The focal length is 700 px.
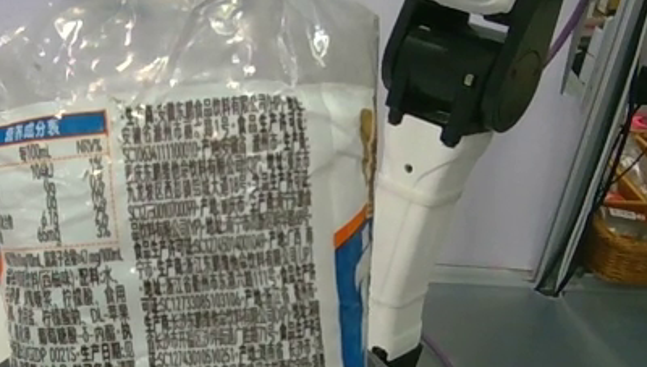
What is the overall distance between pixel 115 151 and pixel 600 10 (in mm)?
781

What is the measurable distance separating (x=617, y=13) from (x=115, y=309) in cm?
75.0

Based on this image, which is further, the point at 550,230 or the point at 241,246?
the point at 550,230

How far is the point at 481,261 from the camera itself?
0.93 meters

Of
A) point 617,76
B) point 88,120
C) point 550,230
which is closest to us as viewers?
point 88,120

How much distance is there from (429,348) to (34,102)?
0.76 m

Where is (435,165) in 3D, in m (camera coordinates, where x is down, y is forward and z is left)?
(-0.011, 0.512, -0.077)

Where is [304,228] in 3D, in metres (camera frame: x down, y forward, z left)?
(0.006, 0.088, 0.003)

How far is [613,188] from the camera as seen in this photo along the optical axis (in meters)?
1.05

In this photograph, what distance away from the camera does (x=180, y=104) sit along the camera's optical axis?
85mm

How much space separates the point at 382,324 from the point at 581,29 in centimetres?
40.9

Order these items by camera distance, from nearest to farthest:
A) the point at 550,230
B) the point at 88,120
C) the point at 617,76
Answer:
1. the point at 88,120
2. the point at 617,76
3. the point at 550,230

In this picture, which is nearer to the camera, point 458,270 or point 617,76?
point 617,76

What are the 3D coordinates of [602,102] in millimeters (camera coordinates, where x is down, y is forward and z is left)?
(-80, 782, -285)

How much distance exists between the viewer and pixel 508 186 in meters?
0.88

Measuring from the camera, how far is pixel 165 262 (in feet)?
0.28

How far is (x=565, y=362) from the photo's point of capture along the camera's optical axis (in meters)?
0.80

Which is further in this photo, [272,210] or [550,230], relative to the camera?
[550,230]

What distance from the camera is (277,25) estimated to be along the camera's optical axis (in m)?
0.09

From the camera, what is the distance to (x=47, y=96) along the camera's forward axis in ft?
0.28

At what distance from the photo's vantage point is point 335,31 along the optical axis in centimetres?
9.4

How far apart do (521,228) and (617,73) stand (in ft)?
0.74

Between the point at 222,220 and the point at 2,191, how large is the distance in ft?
0.10
